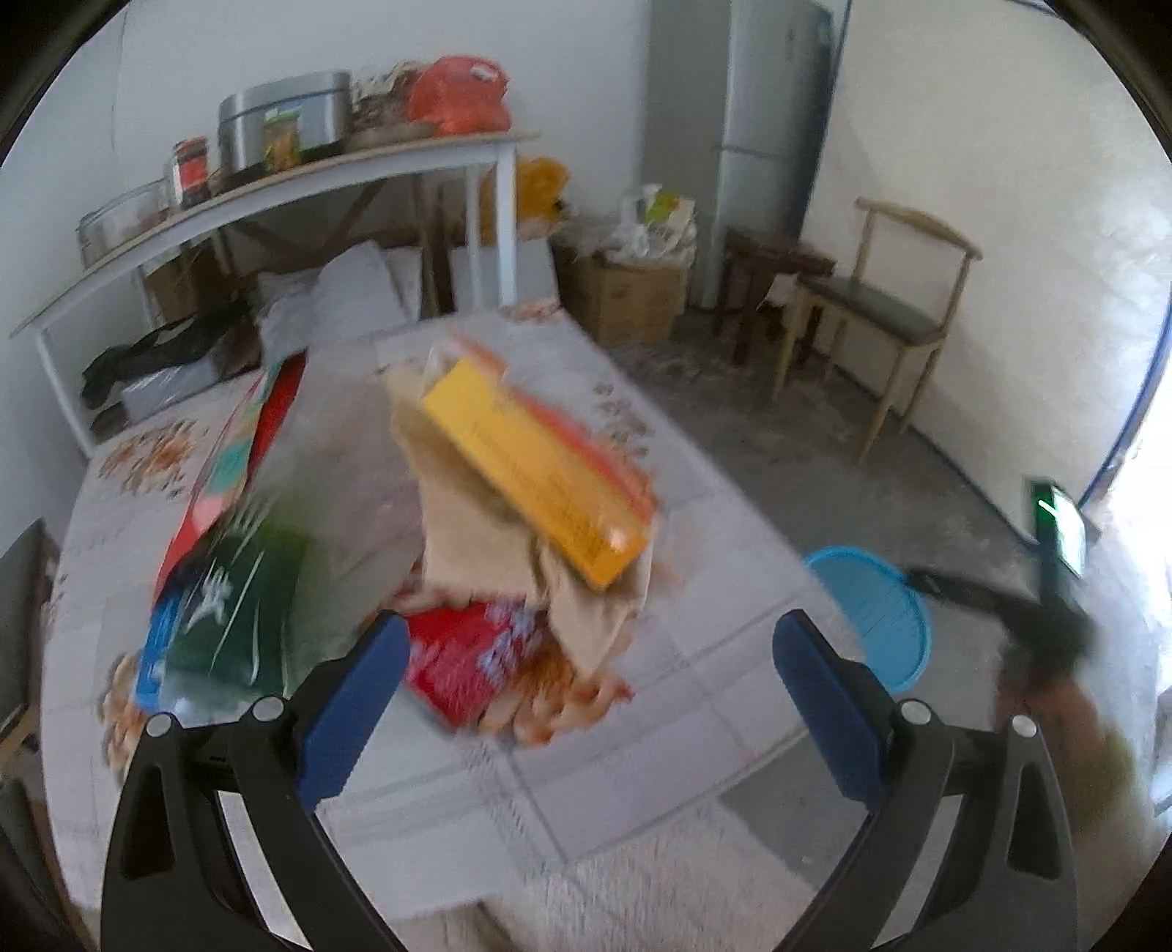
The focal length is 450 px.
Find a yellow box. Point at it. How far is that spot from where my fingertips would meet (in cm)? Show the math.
Where the fingertips would meet: at (585, 612), depth ≈ 13.1 cm
Yellow box: at (527, 480), depth ≈ 18.6 cm
Ahead = object depth - fingertip depth = 18.6 - 13.1 = 5.5 cm
Right of the fingertips ≈ -2.4 cm
Down from the fingertips ≈ -4.1 cm
Total distance = √(ahead² + right² + down²) = √(5.5² + (-2.4)² + (-4.1)²) = 7.3 cm
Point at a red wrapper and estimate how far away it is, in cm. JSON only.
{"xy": [466, 652], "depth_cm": 16.5}
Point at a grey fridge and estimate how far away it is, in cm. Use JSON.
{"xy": [714, 133], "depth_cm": 125.0}
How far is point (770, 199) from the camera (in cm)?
143.9
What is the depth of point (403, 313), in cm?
120.4
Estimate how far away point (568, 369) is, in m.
0.432
